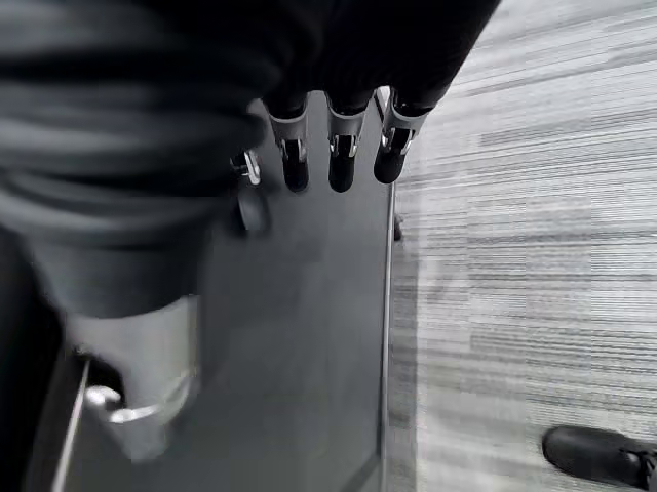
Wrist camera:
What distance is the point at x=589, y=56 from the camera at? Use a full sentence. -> The point at x=589, y=56 appears at a camera distance of 61.0 cm.
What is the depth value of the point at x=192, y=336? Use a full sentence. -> The range from the camera to the point at x=192, y=336 is 8.4 cm.
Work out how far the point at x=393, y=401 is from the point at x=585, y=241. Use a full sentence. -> The point at x=393, y=401 and the point at x=585, y=241 are 42.0 cm apart.
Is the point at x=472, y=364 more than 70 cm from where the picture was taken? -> No.
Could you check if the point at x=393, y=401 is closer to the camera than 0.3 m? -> No.
